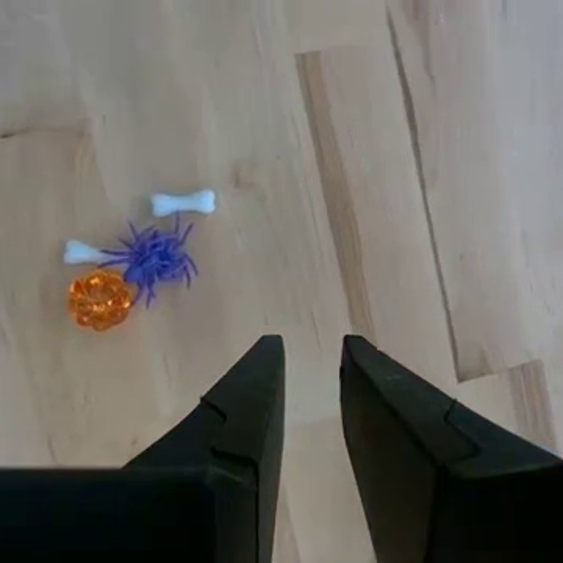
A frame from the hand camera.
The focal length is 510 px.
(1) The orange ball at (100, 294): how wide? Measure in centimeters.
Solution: The real width of the orange ball at (100, 294) is roughly 2.3 cm.
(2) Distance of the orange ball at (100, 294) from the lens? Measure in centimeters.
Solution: From the viewpoint of this photo, the orange ball at (100, 294) is 19.3 cm away.
